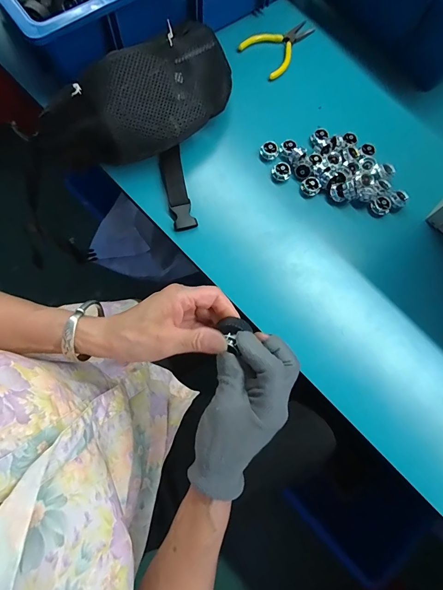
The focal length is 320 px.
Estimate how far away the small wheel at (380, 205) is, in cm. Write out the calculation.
Edge pixels: (368, 206), (391, 206)
Real size across the view ≈ 3.1 cm
Apparent size = 391 - 368 = 23 px
Distance = focal length * real size / apparent size = 320 * 3.1 / 23 = 43.1 cm
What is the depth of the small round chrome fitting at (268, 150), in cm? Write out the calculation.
Edge pixels: (269, 141), (269, 161)
Real size across the view ≈ 2.8 cm
Apparent size = 161 - 141 = 20 px
Distance = focal length * real size / apparent size = 320 * 2.8 / 20 = 44.8 cm
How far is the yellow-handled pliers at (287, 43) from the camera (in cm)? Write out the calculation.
Edge pixels: (314, 28), (268, 78)
Real size across the view ≈ 10.5 cm
Apparent size = sqrt((314 - 268)^2 + (78 - 28)^2) = 68 px
Distance = focal length * real size / apparent size = 320 * 10.5 / 68 = 49.4 cm
